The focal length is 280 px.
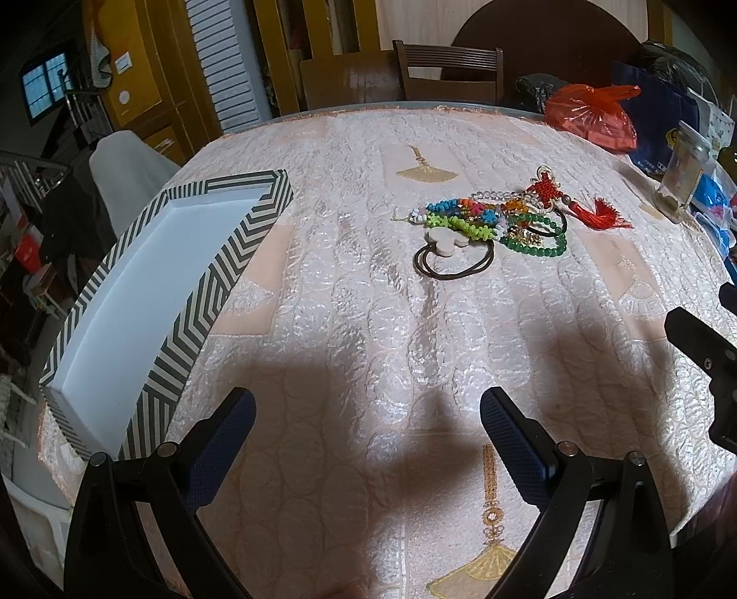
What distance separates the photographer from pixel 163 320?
0.211 meters

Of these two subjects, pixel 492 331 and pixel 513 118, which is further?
pixel 513 118

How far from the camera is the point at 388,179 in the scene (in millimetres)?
304

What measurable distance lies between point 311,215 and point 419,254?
0.122 meters

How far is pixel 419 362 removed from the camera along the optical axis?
0.172 metres

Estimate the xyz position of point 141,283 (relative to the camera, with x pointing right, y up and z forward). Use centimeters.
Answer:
(-26.2, 3.0, 24.8)

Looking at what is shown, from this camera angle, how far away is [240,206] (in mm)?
301

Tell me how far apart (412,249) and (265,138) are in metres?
0.449

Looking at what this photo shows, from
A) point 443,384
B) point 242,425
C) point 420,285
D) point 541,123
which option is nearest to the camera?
point 242,425

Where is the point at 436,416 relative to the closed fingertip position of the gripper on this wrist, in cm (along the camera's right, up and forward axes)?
(3.9, -2.6, 2.1)

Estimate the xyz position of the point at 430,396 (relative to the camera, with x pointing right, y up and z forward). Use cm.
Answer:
(3.6, -5.1, 15.9)

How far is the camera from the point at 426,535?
0.368 feet

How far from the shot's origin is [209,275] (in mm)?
189

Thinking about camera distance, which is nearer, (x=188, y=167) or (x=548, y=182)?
(x=548, y=182)

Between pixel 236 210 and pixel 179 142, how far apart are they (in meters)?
1.027

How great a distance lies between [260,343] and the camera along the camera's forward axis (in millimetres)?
191

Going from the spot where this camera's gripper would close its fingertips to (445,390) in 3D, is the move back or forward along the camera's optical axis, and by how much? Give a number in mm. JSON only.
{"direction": "forward", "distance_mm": 29}

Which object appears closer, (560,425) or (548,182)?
(560,425)

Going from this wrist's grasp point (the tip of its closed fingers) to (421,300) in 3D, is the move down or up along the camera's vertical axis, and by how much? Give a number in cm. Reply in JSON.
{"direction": "up", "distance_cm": 4.1}

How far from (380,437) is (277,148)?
0.473 m

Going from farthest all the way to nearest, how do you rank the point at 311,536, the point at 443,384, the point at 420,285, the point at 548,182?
the point at 548,182 → the point at 420,285 → the point at 443,384 → the point at 311,536

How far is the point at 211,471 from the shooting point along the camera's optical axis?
66mm

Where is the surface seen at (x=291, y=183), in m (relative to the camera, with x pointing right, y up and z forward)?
(-0.098, 0.160, 0.324)

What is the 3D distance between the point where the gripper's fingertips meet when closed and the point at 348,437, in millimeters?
44

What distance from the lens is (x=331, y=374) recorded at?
0.568 feet

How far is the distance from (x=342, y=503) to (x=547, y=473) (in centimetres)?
11.2

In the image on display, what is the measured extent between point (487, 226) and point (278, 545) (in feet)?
0.887
